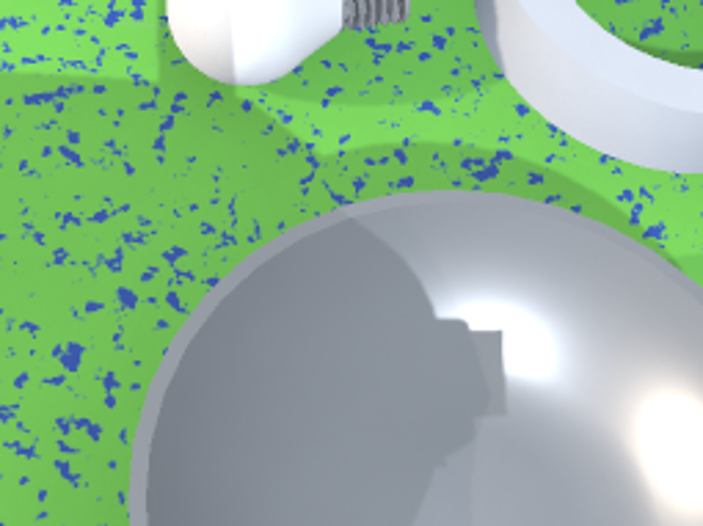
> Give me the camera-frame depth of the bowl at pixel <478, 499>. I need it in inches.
Roughly 10.9 in.
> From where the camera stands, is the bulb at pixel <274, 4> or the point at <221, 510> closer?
The point at <221, 510>.
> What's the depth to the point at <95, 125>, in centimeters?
Roughly 31.7 cm.
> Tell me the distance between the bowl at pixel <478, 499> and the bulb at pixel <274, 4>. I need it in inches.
Roughly 4.6 in.
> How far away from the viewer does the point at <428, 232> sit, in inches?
Roughly 11.0 in.
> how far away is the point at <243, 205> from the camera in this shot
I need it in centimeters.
Roughly 31.1 cm.
